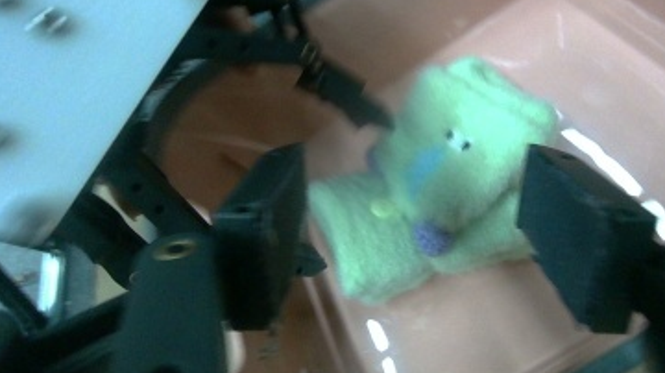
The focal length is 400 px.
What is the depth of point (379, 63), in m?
0.246
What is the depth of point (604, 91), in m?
0.208
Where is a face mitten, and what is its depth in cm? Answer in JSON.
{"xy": [416, 216], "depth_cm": 17.0}
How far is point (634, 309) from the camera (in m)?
0.067
